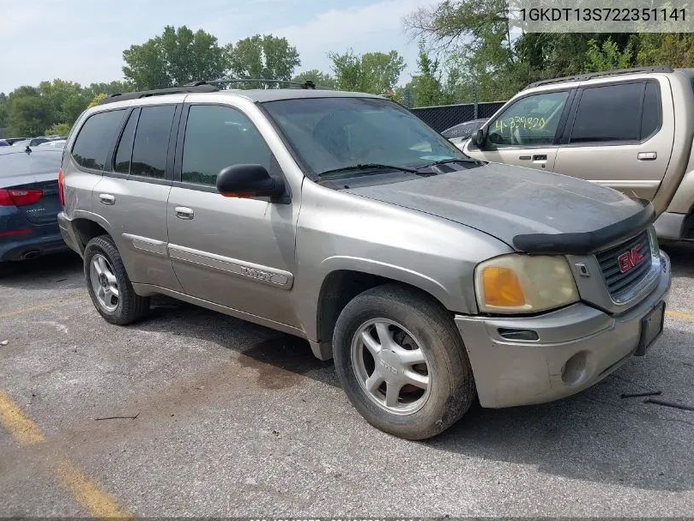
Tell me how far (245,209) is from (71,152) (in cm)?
271

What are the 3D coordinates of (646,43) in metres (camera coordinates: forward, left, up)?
(17.89, -8.80, 6.38)

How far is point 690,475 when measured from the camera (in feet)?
8.75

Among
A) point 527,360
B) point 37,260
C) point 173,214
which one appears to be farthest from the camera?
point 37,260

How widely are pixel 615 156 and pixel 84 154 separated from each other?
475 cm

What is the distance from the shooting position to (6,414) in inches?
149

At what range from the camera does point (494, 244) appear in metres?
2.68

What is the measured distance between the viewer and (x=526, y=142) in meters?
6.32

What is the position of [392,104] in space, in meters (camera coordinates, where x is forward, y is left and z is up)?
(4.57, -0.34, 1.17)

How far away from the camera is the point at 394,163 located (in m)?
3.75

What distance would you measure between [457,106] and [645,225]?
52.5 ft

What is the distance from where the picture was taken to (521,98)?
641cm

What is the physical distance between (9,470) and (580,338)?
2902 millimetres

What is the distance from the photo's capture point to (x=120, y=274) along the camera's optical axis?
495cm

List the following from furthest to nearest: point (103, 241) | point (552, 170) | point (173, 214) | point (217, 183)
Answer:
point (552, 170)
point (103, 241)
point (173, 214)
point (217, 183)

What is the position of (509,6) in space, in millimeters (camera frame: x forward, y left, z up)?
(23562, -6308, 9827)

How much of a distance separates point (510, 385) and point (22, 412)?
2.98 m

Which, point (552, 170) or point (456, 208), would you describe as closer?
point (456, 208)

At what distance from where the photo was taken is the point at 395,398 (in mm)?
3115

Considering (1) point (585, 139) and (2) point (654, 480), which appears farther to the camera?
(1) point (585, 139)

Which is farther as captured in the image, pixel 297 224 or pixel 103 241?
pixel 103 241

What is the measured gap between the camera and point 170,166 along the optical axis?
4.26 m

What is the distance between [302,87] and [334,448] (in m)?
2.89
